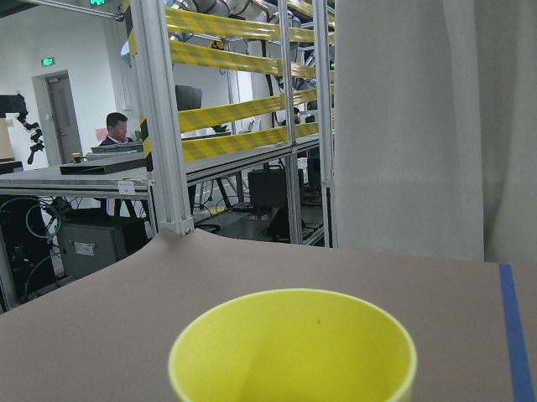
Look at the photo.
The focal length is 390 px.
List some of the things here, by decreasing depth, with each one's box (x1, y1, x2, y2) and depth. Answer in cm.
white curtain: [335, 0, 537, 264]; 87.1 cm
yellow cup: [169, 289, 417, 402]; 15.4 cm

